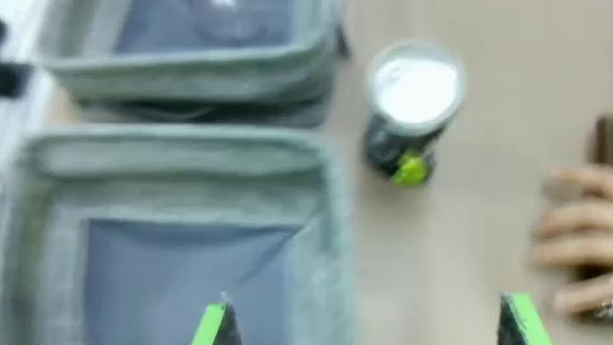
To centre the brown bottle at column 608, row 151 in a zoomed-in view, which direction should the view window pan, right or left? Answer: Right
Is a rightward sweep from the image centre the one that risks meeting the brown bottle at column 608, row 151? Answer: Yes
